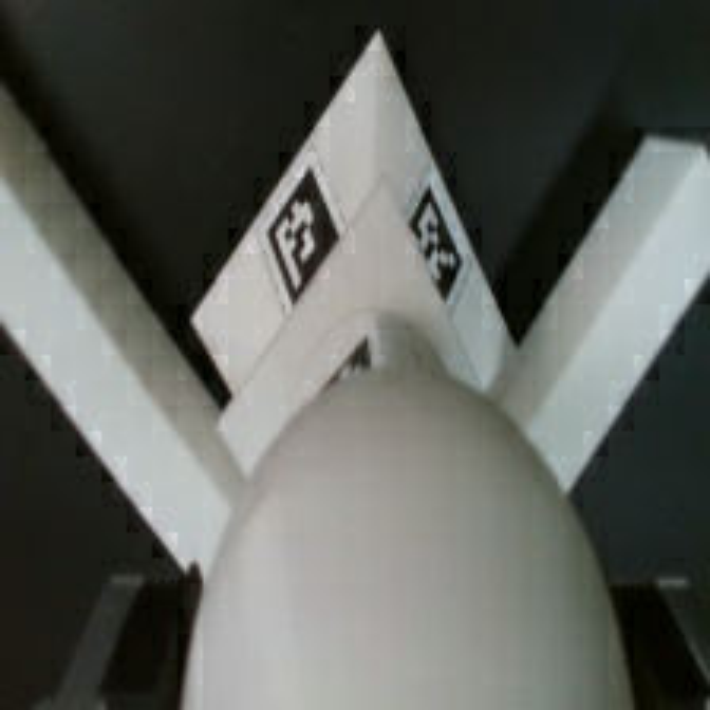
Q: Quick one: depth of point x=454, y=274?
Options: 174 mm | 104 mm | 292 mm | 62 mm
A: 174 mm
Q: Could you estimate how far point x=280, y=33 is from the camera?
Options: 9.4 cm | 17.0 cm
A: 17.0 cm
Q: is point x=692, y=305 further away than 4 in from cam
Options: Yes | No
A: Yes
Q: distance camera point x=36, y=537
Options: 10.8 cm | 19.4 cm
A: 19.4 cm
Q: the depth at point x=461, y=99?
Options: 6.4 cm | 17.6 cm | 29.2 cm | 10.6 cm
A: 17.6 cm
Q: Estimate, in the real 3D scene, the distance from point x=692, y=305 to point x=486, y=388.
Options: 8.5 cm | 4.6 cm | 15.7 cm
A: 8.5 cm
